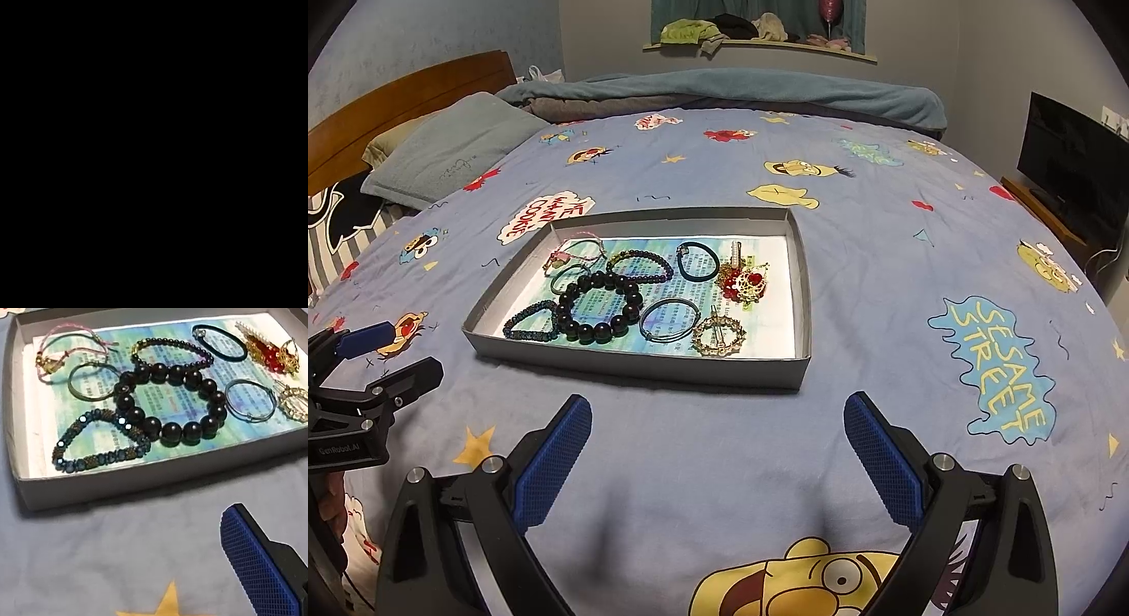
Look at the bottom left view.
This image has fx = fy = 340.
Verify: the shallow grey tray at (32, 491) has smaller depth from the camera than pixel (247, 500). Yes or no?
yes
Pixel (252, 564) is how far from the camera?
9.9 cm
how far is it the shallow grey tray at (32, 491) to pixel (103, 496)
4.4 cm
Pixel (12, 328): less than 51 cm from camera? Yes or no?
yes
